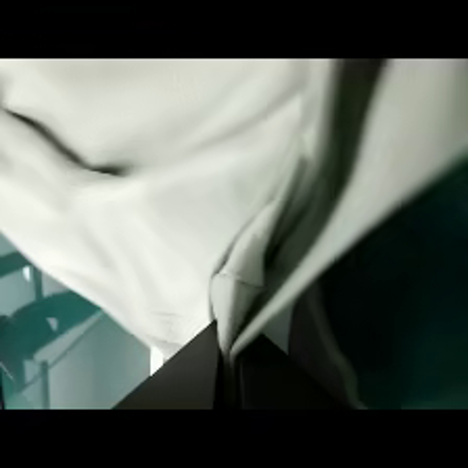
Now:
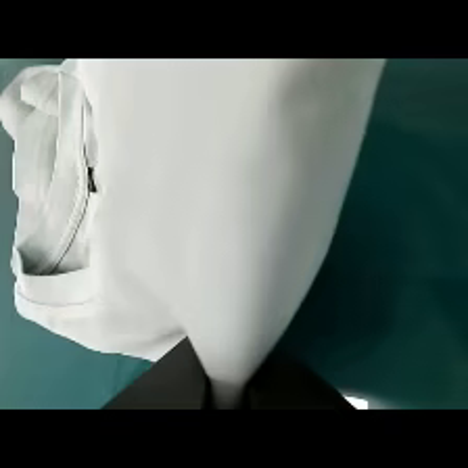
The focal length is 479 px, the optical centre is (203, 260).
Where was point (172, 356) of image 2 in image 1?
on the gripper
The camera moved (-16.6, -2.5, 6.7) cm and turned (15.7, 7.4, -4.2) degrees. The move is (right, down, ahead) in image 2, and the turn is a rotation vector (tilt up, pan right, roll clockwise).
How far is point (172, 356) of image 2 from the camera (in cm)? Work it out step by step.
Same point in image 1: it moves with the camera, so can't triangulate
Estimated depth: about 13.3 cm
